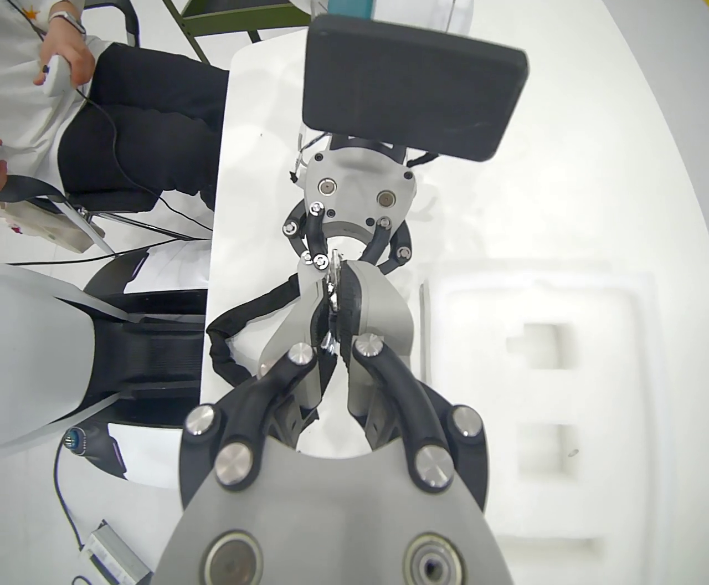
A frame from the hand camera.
estimated depth of the surface at (133,198) (inches): 23
estimated depth of the surface at (85,252) (inches): 33
estimated depth of the surface at (259,142) (inches): 15
estimated depth of the surface at (124,269) (inches): 27
estimated depth of the surface at (272,302) (inches): 13
estimated depth of the surface at (379,75) (inches): 3
the surface at (402,233) z distance from camera (inches): 7
